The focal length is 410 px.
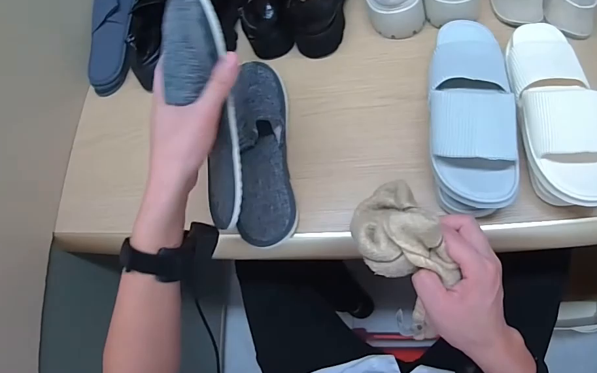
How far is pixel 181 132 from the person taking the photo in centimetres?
35.1

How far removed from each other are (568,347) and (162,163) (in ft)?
3.74

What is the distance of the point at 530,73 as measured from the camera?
1.385 ft

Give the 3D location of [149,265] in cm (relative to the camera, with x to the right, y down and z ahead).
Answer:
(-13.9, 7.3, 35.4)

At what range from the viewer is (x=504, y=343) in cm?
32.3

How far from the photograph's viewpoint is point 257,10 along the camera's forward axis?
0.54 m

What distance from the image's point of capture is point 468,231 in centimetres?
35.9

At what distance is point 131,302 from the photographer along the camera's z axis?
0.36 meters

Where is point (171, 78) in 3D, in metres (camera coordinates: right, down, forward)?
(-0.119, -0.101, 0.354)

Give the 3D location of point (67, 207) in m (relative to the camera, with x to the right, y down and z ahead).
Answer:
(-0.413, 0.038, 0.637)

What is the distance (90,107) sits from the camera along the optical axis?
2.235 ft

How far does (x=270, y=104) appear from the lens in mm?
519

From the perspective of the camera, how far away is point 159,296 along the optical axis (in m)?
0.37

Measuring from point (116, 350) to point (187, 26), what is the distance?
0.33m
